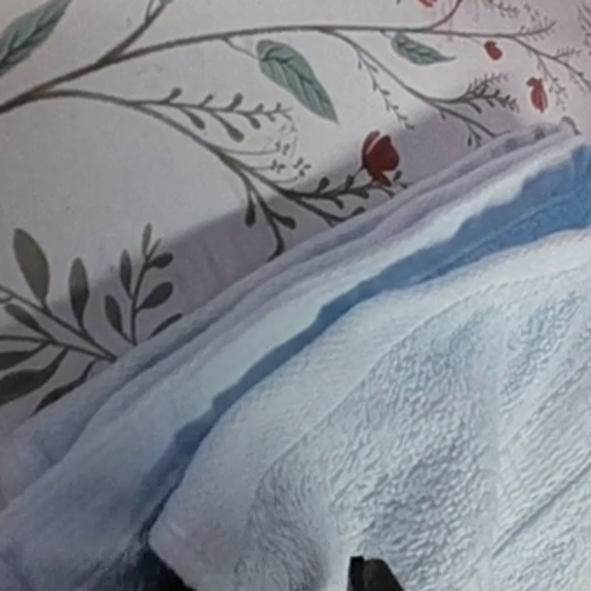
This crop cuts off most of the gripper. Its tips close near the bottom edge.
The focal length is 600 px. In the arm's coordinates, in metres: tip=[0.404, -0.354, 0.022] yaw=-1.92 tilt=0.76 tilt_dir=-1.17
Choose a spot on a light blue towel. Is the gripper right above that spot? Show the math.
Light blue towel: at (392, 396)
Going straight down, the gripper lands at: (284, 582)
Error right in the image ≈ 0.027 m
Error up in the image ≈ 0.031 m
Image right, in the arm's axes = (cos(yaw), sin(yaw)) = (cos(-1.92), sin(-1.92)) = (-0.342, -0.940)
Image up, in the arm's axes = (-sin(yaw), cos(yaw)) = (0.940, -0.342)
Move = error right × image right + error up × image up = 0.027 × (-0.342, -0.940) + 0.031 × (0.940, -0.342) = (0.020, -0.036) m
Goal = tip + move = (0.404, -0.354) + (0.020, -0.036) = (0.424, -0.390) m
Distance to move = √(0.020² + (-0.036)²) = 0.041 m
Lined up (within 0.02 m)? 0.041 ≥ 0.02, so no
